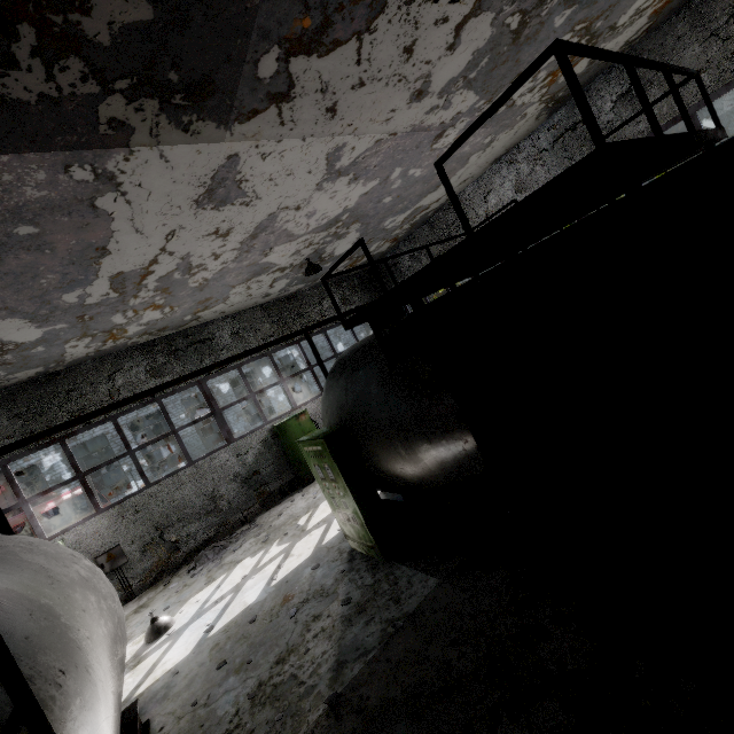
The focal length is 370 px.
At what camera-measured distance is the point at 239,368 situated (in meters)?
13.4

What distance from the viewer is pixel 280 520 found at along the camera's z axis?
36.5ft

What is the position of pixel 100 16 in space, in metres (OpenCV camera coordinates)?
(-2.20, -2.89, 3.02)

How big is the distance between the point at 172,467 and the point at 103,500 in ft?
54.7

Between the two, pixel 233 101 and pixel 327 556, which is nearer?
pixel 233 101

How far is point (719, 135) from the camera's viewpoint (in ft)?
13.6

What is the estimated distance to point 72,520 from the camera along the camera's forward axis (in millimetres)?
14602

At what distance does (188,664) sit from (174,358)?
884 centimetres

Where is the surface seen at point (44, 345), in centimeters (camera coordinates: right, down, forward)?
(-762, -50, 866)

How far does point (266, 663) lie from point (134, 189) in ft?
23.1

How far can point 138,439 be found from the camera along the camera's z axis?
47.3m

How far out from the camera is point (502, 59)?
246 inches

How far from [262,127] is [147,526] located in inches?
445

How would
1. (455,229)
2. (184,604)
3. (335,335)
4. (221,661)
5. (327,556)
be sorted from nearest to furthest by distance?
(221,661)
(327,556)
(184,604)
(455,229)
(335,335)

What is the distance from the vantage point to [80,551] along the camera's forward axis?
10.2 m

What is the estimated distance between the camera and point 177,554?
11266 mm

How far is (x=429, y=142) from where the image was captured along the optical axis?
26.0 ft

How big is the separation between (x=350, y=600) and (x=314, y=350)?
4903mm

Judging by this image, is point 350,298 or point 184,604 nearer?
point 184,604

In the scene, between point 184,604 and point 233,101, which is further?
point 184,604

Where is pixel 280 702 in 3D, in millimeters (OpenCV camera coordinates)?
(-1082, 4192, 4586)

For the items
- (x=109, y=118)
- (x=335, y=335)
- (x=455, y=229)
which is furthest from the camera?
(x=335, y=335)

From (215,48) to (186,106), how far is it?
2.49 ft
